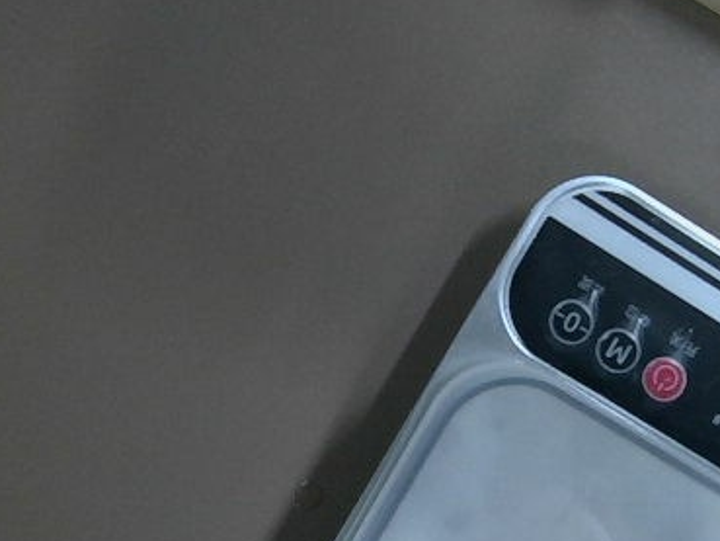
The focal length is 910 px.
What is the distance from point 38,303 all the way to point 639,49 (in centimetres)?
17.8

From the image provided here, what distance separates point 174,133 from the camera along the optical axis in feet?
0.829

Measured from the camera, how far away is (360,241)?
25.2 cm

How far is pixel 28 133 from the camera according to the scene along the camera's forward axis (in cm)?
25.2

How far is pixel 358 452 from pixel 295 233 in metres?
0.062

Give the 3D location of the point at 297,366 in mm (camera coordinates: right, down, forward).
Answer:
(-17, 26, 250)

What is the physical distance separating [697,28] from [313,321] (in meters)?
0.136

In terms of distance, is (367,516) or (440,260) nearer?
(367,516)

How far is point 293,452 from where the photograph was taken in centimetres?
24.9

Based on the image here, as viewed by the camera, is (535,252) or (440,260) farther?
(440,260)

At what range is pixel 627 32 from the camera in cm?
25.6

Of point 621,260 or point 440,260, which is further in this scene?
point 440,260

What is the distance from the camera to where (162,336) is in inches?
9.84

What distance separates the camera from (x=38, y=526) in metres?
0.247

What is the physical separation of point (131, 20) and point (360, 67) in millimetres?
61

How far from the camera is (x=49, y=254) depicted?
0.251 m

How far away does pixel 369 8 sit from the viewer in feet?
0.836

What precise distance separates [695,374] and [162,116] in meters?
0.157

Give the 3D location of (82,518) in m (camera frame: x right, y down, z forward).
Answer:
(-0.074, 0.067, 0.247)

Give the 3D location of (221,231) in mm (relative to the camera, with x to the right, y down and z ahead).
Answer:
(-37, -10, 251)

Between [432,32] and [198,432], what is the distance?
126 millimetres
